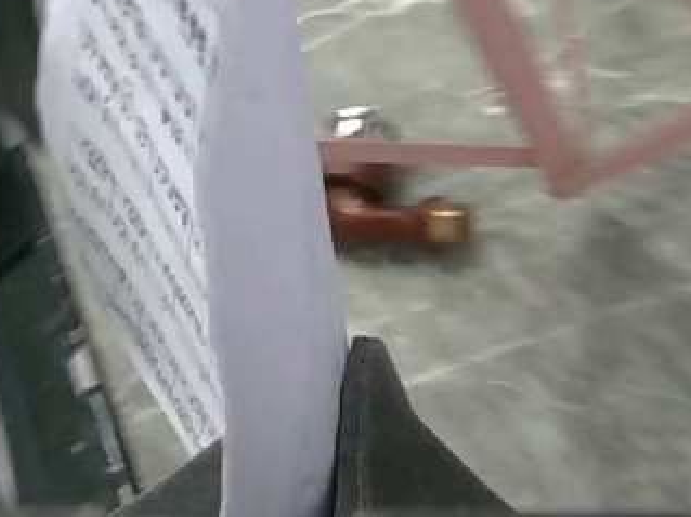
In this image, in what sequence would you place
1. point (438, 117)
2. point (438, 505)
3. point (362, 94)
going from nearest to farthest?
point (438, 505) < point (438, 117) < point (362, 94)

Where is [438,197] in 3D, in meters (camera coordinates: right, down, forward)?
(0.045, -0.029, 0.445)

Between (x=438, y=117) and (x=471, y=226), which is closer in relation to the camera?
(x=471, y=226)

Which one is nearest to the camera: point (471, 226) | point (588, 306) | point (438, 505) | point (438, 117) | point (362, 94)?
point (438, 505)

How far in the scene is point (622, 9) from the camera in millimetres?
487

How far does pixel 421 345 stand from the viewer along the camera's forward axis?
17.15 inches

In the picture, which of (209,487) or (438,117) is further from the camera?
(438,117)

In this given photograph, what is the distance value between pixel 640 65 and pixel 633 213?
89 millimetres

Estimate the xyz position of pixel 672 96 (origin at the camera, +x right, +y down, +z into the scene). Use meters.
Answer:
(0.158, -0.078, 0.444)

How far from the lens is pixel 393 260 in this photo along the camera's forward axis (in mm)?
470

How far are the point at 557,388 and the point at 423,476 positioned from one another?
0.317 m

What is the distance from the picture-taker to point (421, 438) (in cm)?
9.9

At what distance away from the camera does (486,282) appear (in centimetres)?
43.7

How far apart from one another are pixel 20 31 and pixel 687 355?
0.277m

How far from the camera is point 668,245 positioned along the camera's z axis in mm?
403

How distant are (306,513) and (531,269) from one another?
1.175 feet

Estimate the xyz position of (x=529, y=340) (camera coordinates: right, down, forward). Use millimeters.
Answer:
(81, 36, 410)

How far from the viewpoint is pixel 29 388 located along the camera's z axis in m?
0.543

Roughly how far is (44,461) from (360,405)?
1.438 feet

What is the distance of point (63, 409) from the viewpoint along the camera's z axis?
1.708 ft

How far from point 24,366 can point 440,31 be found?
0.311 meters

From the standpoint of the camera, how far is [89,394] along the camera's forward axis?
52.0 centimetres

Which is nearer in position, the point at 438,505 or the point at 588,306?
the point at 438,505
